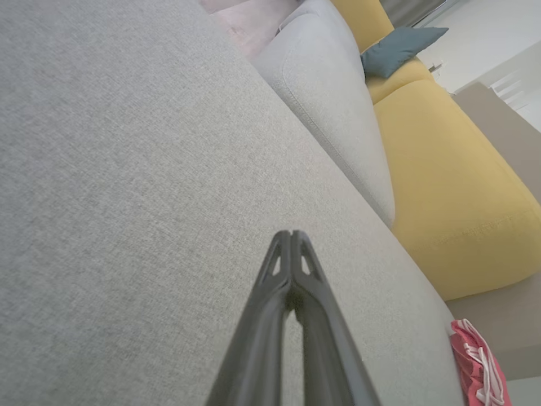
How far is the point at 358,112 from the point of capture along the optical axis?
33.98 inches

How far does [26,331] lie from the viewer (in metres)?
0.117

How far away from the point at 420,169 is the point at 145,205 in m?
0.987

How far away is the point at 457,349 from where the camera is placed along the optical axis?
0.485 m

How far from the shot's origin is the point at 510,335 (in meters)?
0.699

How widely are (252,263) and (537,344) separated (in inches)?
35.92

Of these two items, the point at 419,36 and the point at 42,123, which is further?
the point at 419,36

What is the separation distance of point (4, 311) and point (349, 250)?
0.305m

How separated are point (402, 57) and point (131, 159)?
6.272 feet

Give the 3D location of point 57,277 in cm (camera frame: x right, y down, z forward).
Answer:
(-10.0, 3.5, 13.1)

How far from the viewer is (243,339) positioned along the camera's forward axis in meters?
0.061

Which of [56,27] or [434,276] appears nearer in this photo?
[56,27]

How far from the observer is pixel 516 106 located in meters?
1.603

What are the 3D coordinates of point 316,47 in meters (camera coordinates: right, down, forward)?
(0.153, -0.508, 0.907)

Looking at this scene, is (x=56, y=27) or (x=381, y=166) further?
(x=381, y=166)

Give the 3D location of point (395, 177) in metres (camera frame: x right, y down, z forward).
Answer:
(0.469, -0.096, 1.004)

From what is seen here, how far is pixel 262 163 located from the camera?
284 millimetres

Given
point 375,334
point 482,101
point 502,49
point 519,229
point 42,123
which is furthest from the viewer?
point 502,49

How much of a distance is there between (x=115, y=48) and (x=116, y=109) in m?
0.063

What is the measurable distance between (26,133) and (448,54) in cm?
265.8

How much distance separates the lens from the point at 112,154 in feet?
0.574

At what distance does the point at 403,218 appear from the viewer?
847 mm

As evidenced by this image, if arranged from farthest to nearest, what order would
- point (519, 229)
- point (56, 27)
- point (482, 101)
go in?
point (482, 101)
point (519, 229)
point (56, 27)
